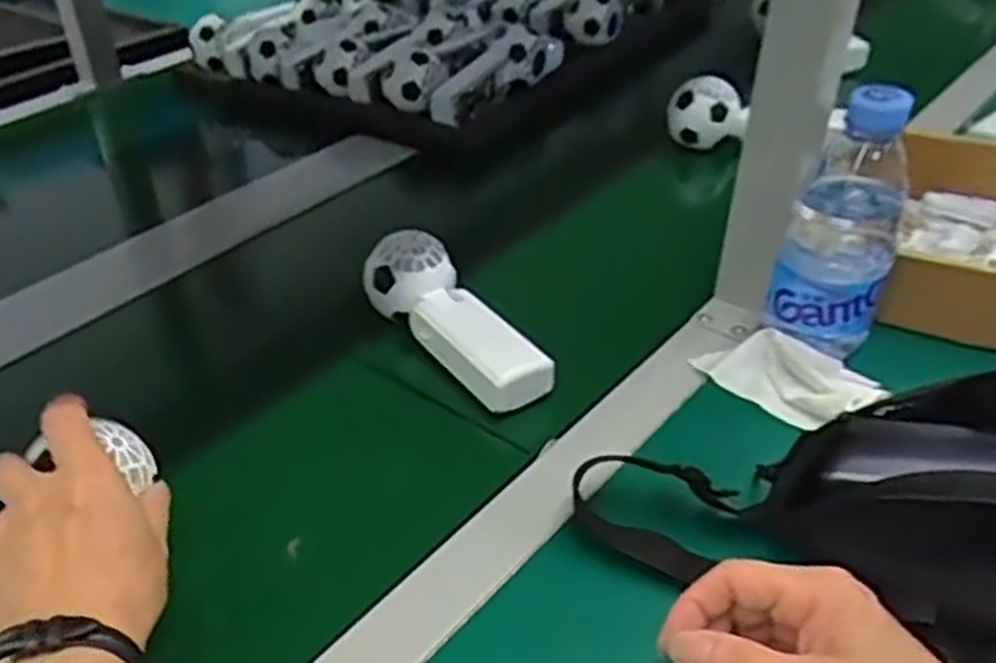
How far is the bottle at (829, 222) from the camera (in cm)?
52.8
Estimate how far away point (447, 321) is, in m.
0.551
